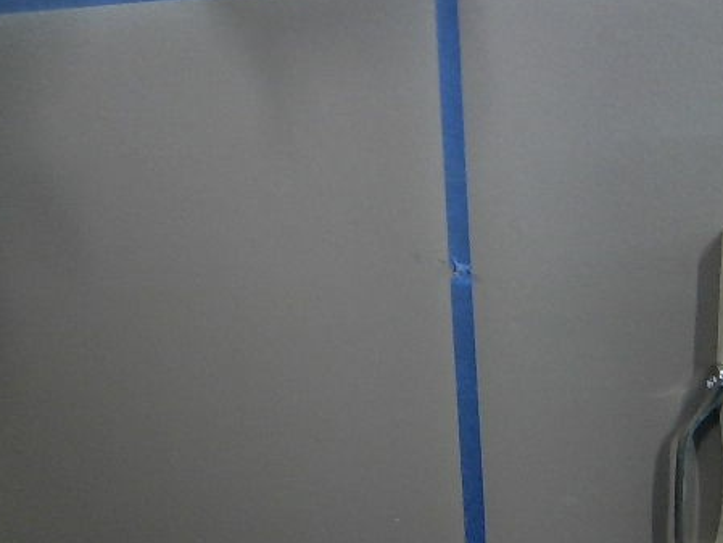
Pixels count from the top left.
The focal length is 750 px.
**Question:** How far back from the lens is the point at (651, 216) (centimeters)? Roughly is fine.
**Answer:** 33 centimeters

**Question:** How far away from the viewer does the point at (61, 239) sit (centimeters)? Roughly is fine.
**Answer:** 35 centimeters

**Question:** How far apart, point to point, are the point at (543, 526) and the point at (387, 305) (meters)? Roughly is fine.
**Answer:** 0.13 meters

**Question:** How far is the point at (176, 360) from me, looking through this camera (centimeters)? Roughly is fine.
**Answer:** 35 centimeters

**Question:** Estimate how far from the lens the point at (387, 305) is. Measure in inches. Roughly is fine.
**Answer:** 13 inches

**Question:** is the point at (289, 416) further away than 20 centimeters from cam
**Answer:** yes

